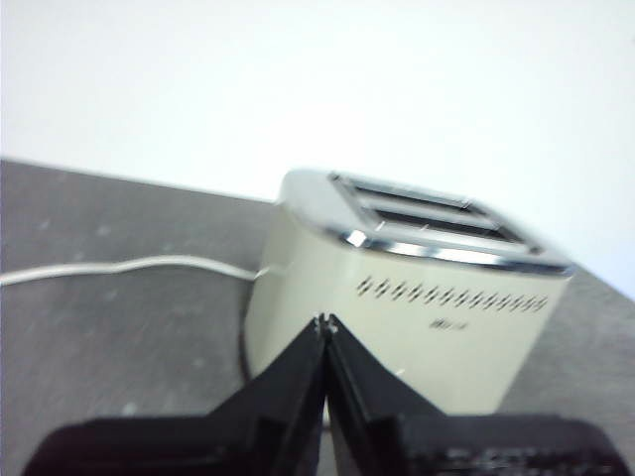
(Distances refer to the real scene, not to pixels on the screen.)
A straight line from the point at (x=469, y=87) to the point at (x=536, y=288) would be 20.9 in long.
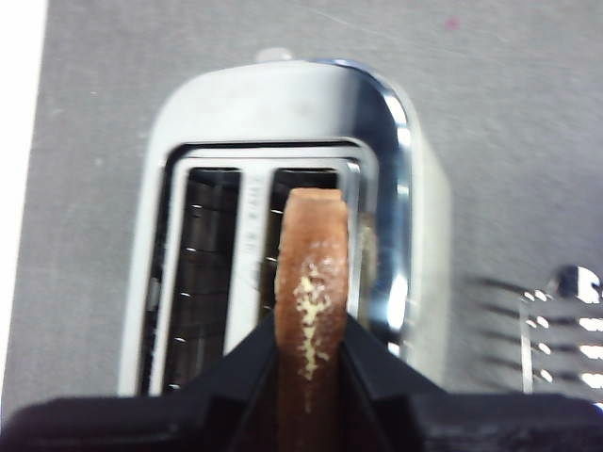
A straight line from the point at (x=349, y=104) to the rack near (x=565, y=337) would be 9.4 in long.
